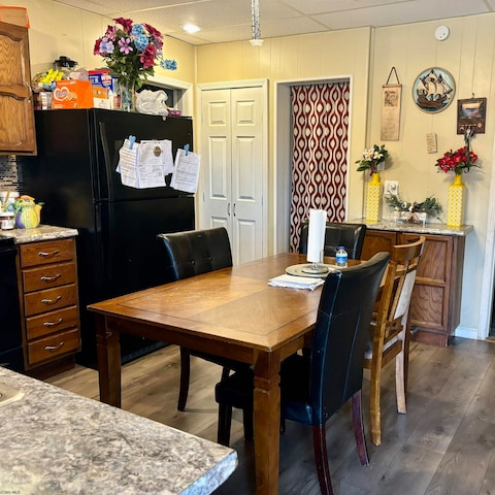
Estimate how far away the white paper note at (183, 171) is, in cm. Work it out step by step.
Opposite edges: (191, 151), (182, 191)
Physical span ≈ 29.6 cm
Span in pixels = √((191 − 182)² + (191 − 151)²) = 41 px
Focal length ≈ 500 px
Depth = focal length × physical span ÷ span in pixels = 500 × 29.6 ÷ 41 = 361.0 cm
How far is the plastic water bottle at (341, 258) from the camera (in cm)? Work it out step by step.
Opposite edges: (341, 246), (341, 267)
Physical span ≈ 10.9 cm
Span in pixels = 267 − 246 = 21 px
Depth = focal length × physical span ÷ span in pixels = 500 × 10.9 ÷ 21 = 259.5 cm
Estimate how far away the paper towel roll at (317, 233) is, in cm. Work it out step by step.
Opposite edges: (318, 209), (316, 264)
Physical span ≈ 26.2 cm
Span in pixels = √((318 − 316)² + (264 − 209)²) = 55 px
Depth = focal length × physical span ÷ span in pixels = 500 × 26.2 ÷ 55 = 238.2 cm
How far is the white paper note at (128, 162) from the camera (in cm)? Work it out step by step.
Opposite edges: (131, 136), (130, 187)
Physical span ≈ 32.3 cm
Span in pixels = √((131 − 130)² + (187 − 136)²) = 51 px
Depth = focal length × physical span ÷ span in pixels = 500 × 32.3 ÷ 51 = 316.7 cm
